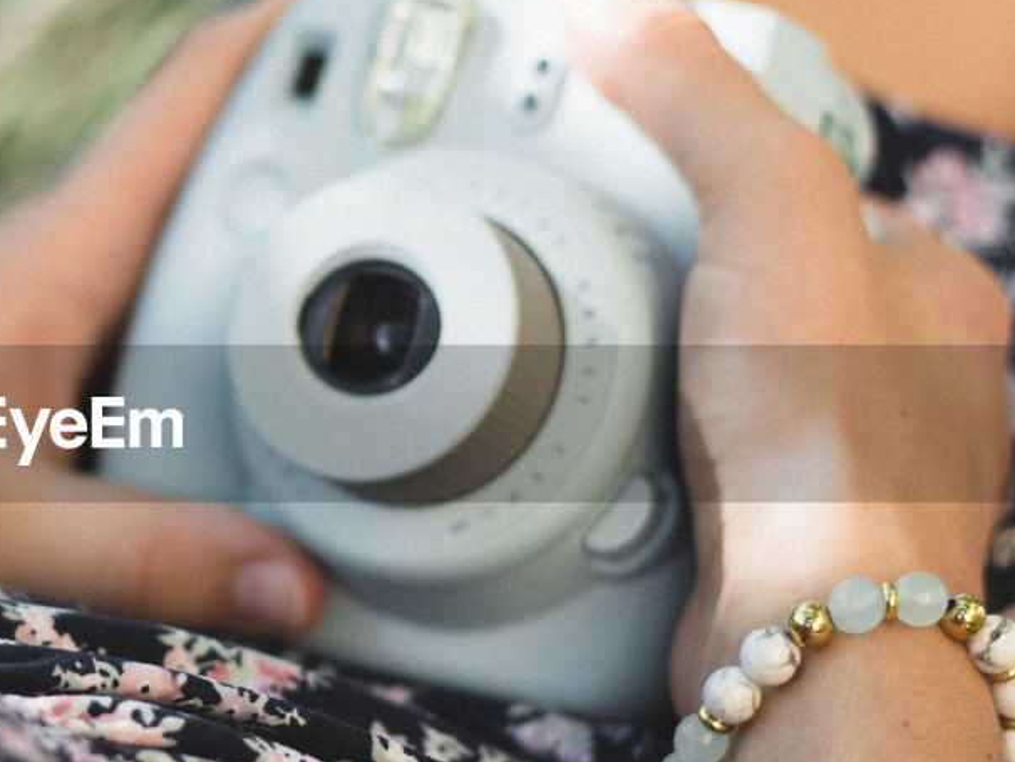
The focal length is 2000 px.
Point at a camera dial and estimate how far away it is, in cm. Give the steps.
Position in the image: (443, 359)
Opposite edges: (255, 488), (635, 230)
Size in the image = √((635 - 255)² + (488 - 230)²) = 459 px
Real size ≈ 7.4 cm
Depth = focal length · real size / size in the image = 2000 · 7.4 / 459 = 32.2 cm
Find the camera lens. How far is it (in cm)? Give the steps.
Position in the image: (367, 327)
Opposite edges: (309, 359), (434, 295)
Size in the image = √((434 - 309)² + (359 - 295)²) = 140 px
Real size ≈ 2.3 cm
Depth = focal length · real size / size in the image = 2000 · 2.3 / 140 = 32.9 cm
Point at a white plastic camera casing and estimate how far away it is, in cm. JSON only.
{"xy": [481, 429], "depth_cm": 31.2}
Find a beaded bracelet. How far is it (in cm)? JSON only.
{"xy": [818, 632], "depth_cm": 29.1}
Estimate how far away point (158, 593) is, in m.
0.346
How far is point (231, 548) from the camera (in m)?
0.339
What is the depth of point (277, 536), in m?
0.341
